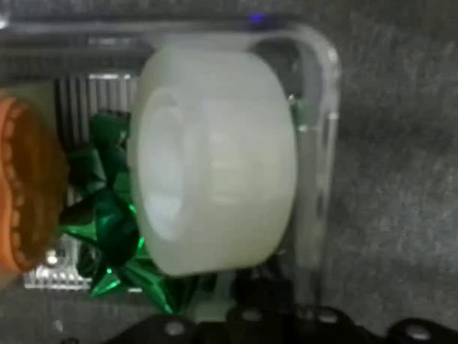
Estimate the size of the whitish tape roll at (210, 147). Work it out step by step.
Real size ≈ 4.8 cm
Edges: (201, 49), (223, 269)
Apparent size = √((223 − 201)² + (269 − 49)²) = 221 px
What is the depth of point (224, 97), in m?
0.111
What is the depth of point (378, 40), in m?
0.161
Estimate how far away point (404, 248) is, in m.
0.185
